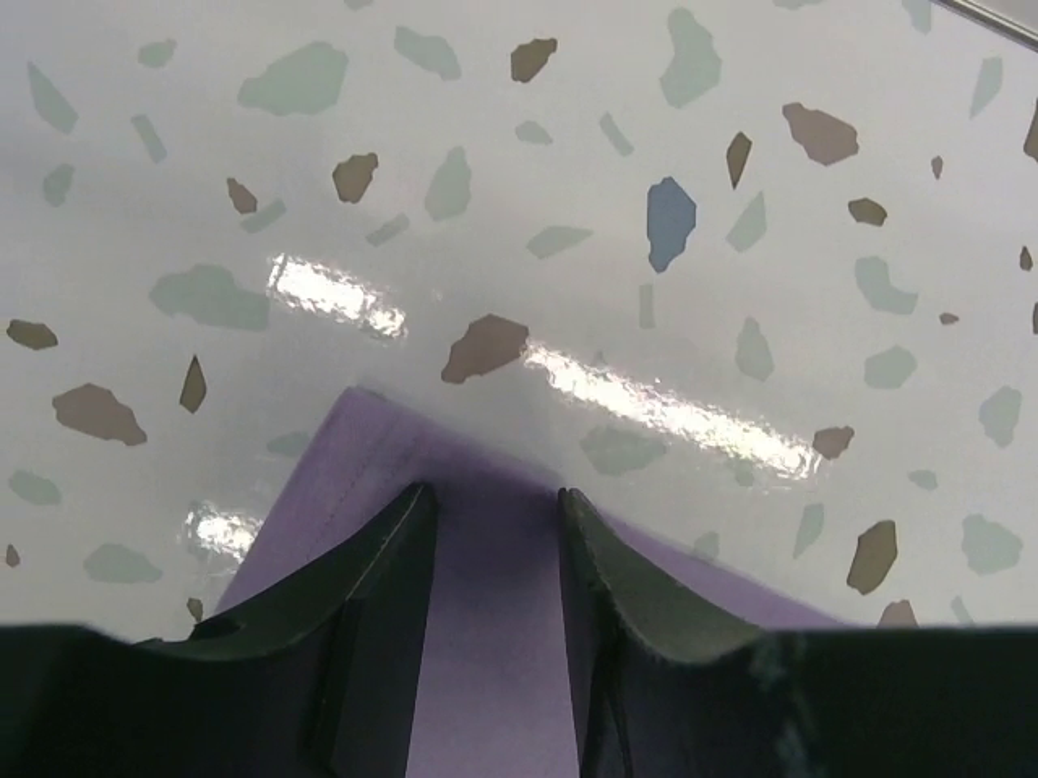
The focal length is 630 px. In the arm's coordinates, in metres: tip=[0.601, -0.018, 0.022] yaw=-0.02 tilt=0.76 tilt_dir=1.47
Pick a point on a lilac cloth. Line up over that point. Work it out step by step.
Lilac cloth: at (492, 709)
Spot straight below the gripper: (493, 492)
Error right in the picture ≈ -0.001 m
Error up in the picture ≈ -0.056 m
Picture right, in the arm's axes = (cos(yaw), sin(yaw)) = (cos(-0.02), sin(-0.02)) = (1.000, -0.020)
Picture up, in the arm's axes = (-sin(yaw), cos(yaw)) = (0.020, 1.000)
Move = error right × picture right + error up × picture up = -0.001 × (1.000, -0.020) + (-0.056) × (0.020, 1.000) = (-0.002, -0.056) m
New position = tip + move = (0.601, -0.018) + (-0.002, -0.056) = (0.599, -0.074) m
Distance to move = √((-0.002)² + (-0.056)²) = 0.056 m
Already lined up (within 0.02 m)? 0.056 ≥ 0.02, so no
